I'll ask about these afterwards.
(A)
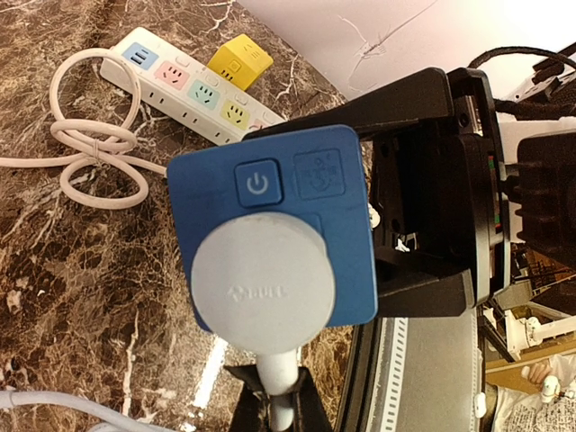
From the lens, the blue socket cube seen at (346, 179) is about 8.3 centimeters away.
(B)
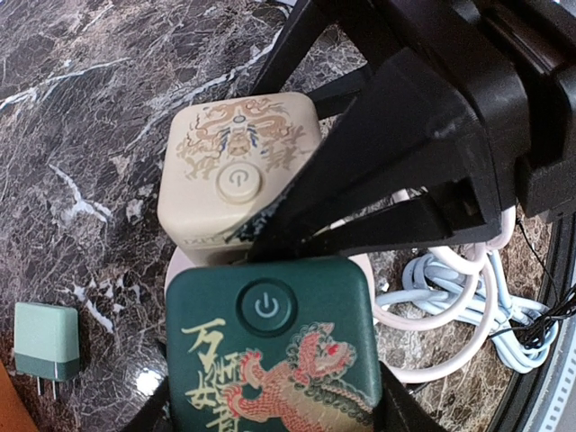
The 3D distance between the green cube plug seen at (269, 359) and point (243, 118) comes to 7.9 centimeters.
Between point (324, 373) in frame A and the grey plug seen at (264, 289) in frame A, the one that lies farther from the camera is point (324, 373) in frame A.
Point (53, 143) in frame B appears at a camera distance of 18.6 centimeters.
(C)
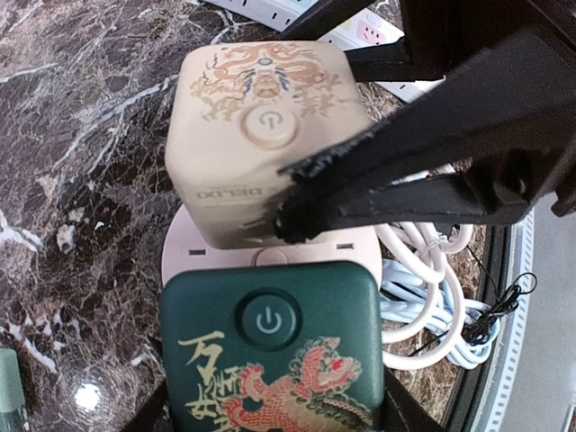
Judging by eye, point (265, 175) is 7.3 centimeters from the camera.
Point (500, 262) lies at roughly 29.1 centimeters from the camera.
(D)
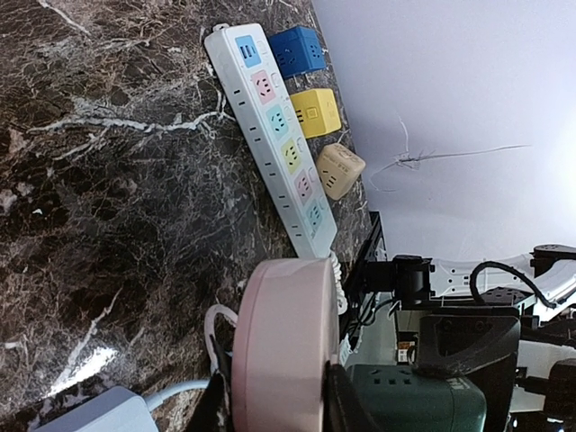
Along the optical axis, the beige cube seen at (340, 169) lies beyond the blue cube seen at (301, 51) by 6.7 centimeters.
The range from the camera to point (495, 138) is 56.1 centimeters.
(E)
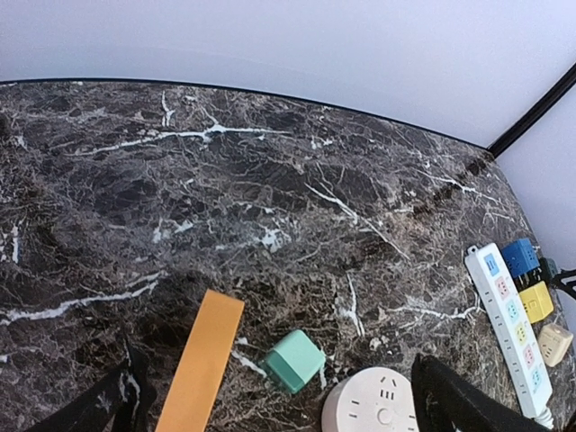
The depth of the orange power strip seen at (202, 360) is 19.6 centimeters.
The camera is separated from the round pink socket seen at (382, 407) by 23.4 centimeters.
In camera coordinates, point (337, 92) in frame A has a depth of 60.7 centimeters.
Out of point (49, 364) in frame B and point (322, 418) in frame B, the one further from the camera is point (49, 364) in frame B.
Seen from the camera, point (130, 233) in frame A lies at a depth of 23.7 centimeters.
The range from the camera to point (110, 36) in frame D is 18.4 centimeters.
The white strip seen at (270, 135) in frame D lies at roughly 31.1 centimeters from the camera.
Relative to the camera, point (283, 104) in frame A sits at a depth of 45.4 centimeters.
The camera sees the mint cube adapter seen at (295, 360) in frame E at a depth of 24.1 centimeters.
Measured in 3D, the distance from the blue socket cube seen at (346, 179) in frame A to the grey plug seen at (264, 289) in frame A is 3.7 centimeters.
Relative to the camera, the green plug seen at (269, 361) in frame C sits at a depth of 6.7 centimeters.
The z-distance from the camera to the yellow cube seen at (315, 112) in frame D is 36.3 centimeters.
